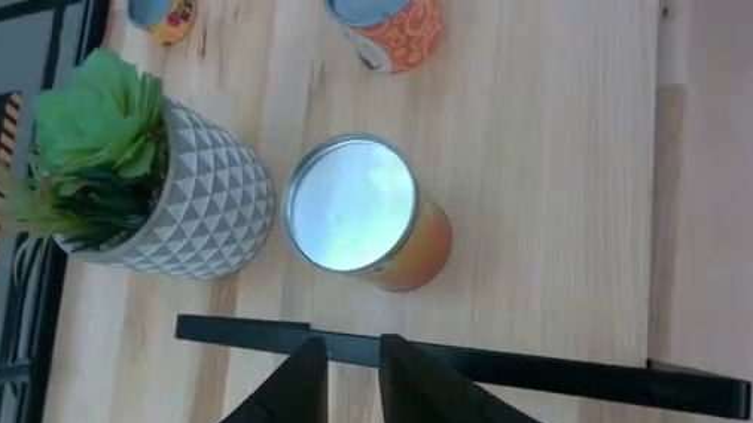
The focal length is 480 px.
Estimate the sideways and vertical offset of the white-topped can @ (x=356, y=209) from the gripper's line of sight.
Answer:
0.5 in to the right and 0.2 in up should do it.
Tool tip moves 3.9 in along its heading. Still short of the white-topped can @ (x=356, y=209) afterwards?
Answer:
yes
